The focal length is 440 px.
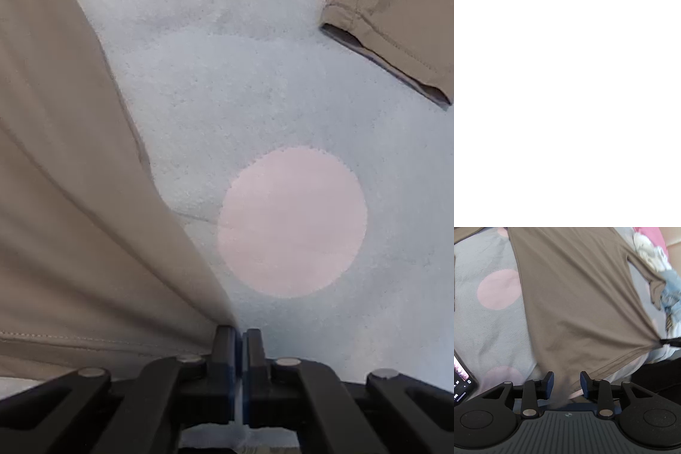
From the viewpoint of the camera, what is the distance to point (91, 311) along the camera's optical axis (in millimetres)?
165

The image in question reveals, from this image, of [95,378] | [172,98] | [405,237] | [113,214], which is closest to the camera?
[95,378]

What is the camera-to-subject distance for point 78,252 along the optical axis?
0.16m

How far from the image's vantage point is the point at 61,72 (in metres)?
0.18

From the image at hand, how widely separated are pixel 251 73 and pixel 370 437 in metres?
0.18

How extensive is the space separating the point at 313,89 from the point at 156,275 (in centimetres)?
11.8

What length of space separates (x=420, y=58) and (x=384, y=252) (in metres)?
0.11

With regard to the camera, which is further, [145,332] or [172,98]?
[172,98]

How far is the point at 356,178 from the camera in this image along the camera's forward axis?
215 mm

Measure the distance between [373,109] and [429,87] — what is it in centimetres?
4.4

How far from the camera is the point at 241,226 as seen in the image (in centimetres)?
20.1

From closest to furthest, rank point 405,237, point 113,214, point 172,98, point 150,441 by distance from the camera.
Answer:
point 150,441, point 113,214, point 172,98, point 405,237

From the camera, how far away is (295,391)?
0.300 ft

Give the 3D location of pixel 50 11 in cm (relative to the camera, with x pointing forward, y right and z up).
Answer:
(17.8, -8.2, 9.9)

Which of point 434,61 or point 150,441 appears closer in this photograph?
point 150,441

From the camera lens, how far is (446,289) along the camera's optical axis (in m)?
0.23

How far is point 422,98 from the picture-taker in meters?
0.23

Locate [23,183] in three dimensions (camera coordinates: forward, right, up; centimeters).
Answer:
(16.1, -7.9, 1.7)

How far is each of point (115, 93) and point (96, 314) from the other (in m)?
0.09

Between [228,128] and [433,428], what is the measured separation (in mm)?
161

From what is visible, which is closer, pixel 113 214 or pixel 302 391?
pixel 302 391

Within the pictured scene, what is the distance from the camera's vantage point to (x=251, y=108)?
20.3cm

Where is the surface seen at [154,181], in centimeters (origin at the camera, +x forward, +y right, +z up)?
(19.2, -3.2, 2.0)
